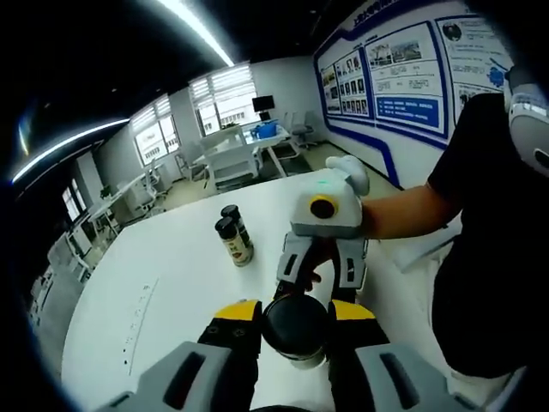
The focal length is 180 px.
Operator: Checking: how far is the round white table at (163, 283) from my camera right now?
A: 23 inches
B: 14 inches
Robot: B
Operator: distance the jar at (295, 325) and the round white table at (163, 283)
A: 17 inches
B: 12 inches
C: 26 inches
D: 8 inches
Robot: A
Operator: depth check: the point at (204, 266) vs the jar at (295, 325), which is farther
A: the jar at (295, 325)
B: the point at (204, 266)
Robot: B
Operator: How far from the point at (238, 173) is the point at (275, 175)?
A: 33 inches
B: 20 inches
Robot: B
